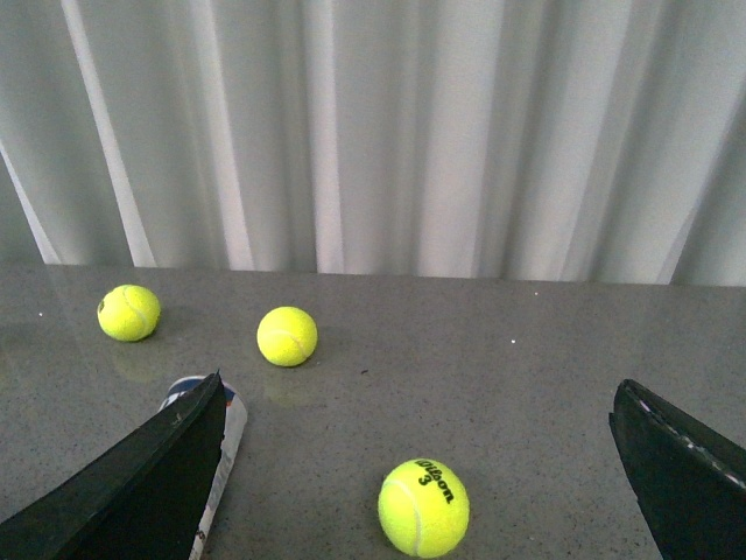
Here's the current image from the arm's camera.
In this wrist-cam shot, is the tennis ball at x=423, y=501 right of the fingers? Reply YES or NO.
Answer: YES
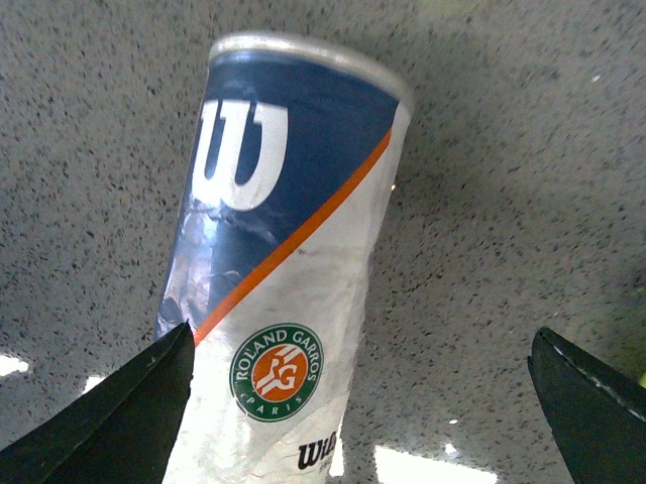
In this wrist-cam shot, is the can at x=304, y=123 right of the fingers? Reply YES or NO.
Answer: NO
